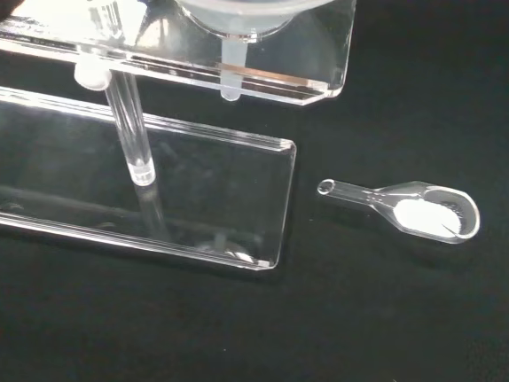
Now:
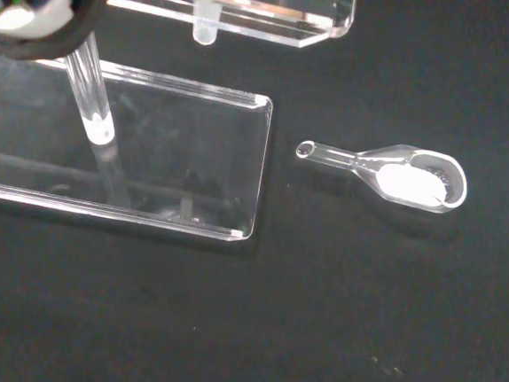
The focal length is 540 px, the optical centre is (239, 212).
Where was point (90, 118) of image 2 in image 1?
[134, 163]
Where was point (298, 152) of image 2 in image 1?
[319, 189]
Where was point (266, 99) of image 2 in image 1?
[290, 143]
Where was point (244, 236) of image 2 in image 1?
[270, 266]
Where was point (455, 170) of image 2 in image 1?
[468, 204]
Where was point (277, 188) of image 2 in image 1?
[301, 222]
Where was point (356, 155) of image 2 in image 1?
[372, 191]
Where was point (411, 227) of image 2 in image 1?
[427, 257]
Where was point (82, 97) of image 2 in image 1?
[128, 145]
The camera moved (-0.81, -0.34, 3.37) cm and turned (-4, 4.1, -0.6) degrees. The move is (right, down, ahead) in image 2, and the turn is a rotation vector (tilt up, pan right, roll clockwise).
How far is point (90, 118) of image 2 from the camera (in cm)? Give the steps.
Match in image 1: (134, 163)
Lens distortion: small
Corrected for the turn = (134, 163) rotated by (4, -4.1, 0.6) degrees = (93, 122)
Disparity in y = 122 - 118 = 4 px, too small to triangulate
Depth ≈ 29.3 cm
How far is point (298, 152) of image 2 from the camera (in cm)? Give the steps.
Match in image 1: (319, 189)
Lens distortion: small
Corrected for the turn = (319, 189) rotated by (4, -4.1, 0.6) degrees = (281, 152)
Disparity in x = 281 - 298 = -17 px
Pixels from centre = 281 - 239 = 42 px
Depth = (focal length × move right - pixels from centre × move ahead) / disparity = (540 × (-0.81) - 42 × 3.37) / (-17) = (-437.4 - 141.54) / (-17) = -578.94 / (-17) = 34.1 cm
